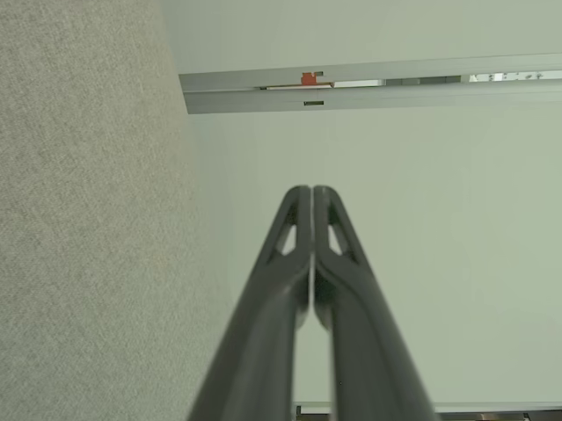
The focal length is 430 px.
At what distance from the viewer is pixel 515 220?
2.720 feet

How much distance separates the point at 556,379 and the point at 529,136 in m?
0.74

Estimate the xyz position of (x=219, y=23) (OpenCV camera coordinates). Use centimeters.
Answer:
(-9.8, -29.9, 66.3)

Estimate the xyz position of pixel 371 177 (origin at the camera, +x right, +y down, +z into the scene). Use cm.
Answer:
(17.3, -6.3, 80.7)

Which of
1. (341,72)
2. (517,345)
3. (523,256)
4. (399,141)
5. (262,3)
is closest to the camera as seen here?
(262,3)

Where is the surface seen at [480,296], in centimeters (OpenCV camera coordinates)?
(44.7, 19.2, 95.9)

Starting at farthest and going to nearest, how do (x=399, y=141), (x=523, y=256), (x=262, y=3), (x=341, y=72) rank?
(x=523, y=256)
(x=399, y=141)
(x=341, y=72)
(x=262, y=3)

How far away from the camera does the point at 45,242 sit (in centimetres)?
21.7

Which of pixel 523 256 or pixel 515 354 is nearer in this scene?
pixel 523 256

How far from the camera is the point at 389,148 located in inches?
30.13

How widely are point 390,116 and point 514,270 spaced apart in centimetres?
45.8

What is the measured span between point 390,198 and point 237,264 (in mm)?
368

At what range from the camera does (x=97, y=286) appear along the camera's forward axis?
0.26 metres

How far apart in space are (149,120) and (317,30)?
1.370 feet

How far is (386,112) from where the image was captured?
72.6 cm

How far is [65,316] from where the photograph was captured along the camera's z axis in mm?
234

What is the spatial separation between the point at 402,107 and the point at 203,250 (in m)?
0.45

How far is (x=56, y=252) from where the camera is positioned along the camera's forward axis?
226mm

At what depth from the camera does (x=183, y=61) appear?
2.318ft

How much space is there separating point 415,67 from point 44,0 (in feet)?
1.94

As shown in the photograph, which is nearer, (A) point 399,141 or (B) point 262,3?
(B) point 262,3

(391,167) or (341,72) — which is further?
(391,167)

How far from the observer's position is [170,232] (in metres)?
0.37
